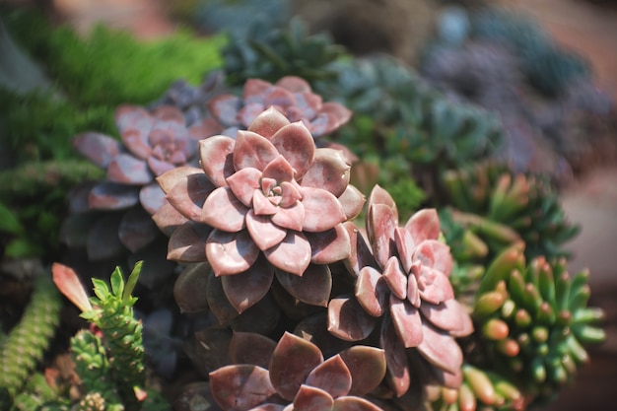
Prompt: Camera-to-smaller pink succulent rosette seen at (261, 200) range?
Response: 0.391 m

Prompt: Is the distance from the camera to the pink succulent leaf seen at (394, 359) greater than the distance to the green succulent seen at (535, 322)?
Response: No

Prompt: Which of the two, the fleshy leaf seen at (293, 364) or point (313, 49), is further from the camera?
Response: Point (313, 49)

